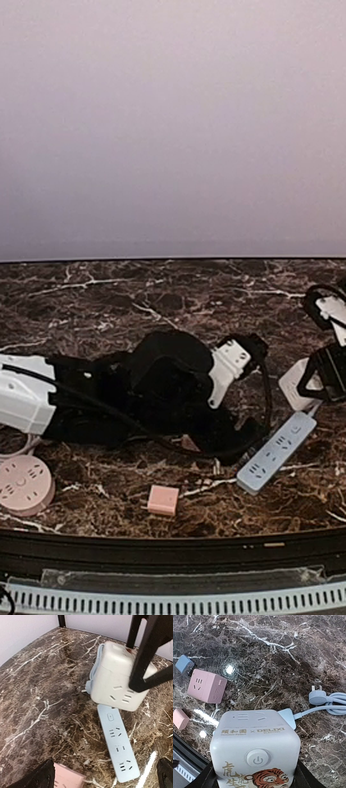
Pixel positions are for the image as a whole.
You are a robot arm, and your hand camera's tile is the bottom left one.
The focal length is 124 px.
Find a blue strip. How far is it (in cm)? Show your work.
Position in the image: (118, 748)
Endpoints: (106, 744), (128, 737)
Size in pixels = √((128 − 106)² + (744 − 737)²) = 23 px
Actual size ≈ 4.4 cm
Depth = focal length × actual size ÷ size in pixels = 124 × 4.4 ÷ 23 = 23.7 cm
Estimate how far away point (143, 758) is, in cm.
23.9
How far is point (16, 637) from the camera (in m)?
0.427
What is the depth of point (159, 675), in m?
0.098
